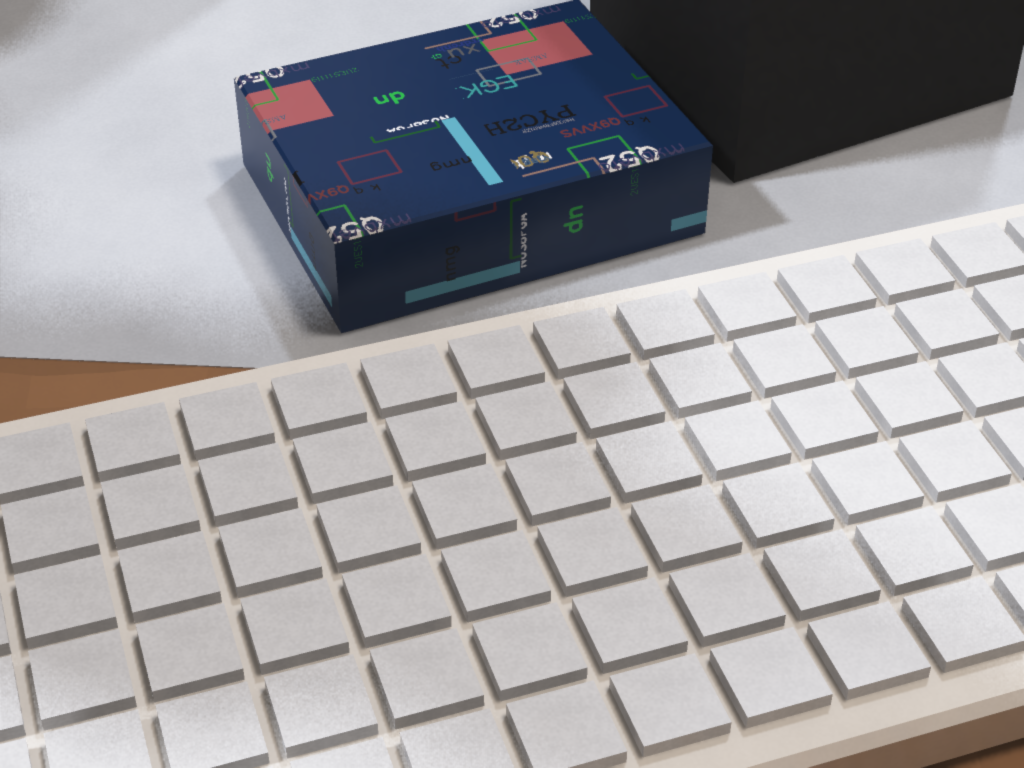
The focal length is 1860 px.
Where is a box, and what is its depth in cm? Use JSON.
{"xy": [469, 161], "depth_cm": 42.2}
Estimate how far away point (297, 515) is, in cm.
35.2
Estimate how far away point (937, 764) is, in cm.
33.0
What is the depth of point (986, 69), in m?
0.479
